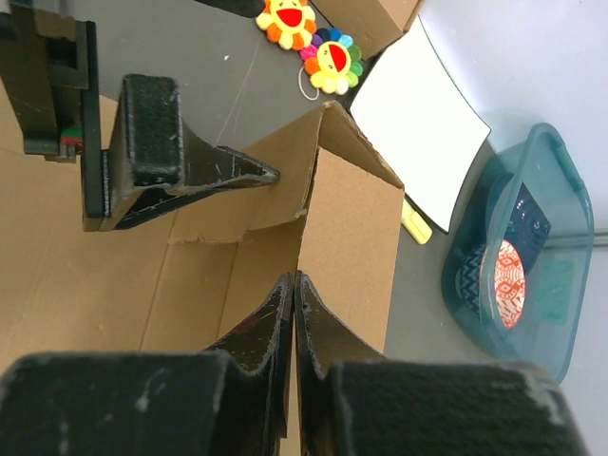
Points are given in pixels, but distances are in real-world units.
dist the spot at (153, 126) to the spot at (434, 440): 6.8 cm
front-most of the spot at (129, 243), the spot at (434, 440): the spot at (434, 440)
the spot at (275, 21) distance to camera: 36.2 cm
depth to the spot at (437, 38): 56.8 cm
